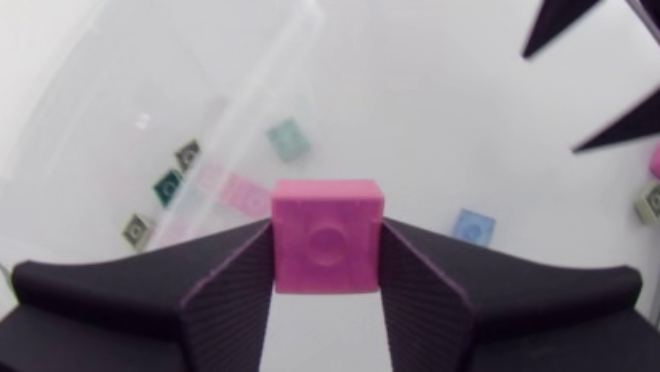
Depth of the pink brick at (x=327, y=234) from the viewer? 4.0in
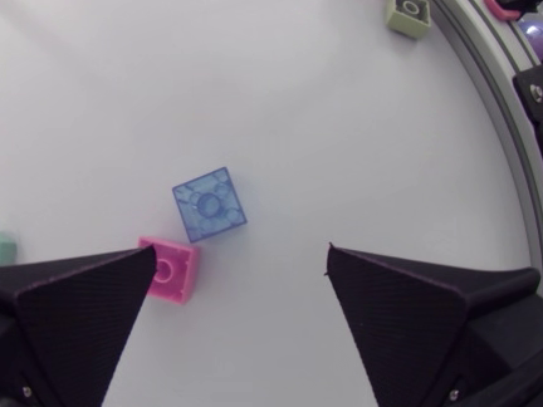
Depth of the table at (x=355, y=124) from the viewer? 6.8in
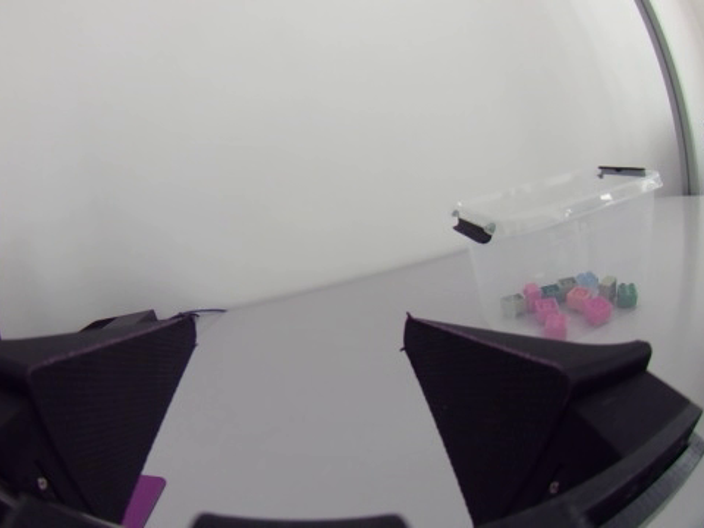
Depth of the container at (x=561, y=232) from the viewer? 11.5in
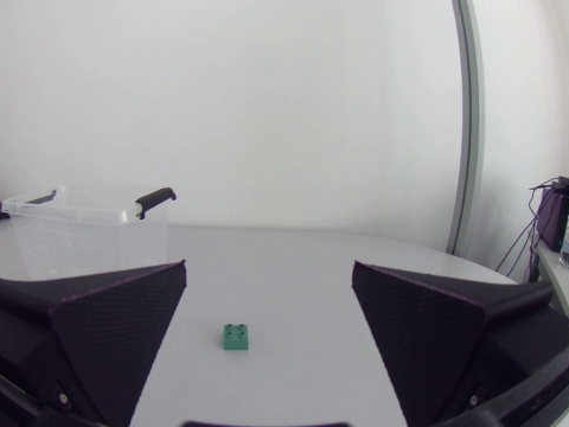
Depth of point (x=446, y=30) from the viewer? 27.1in
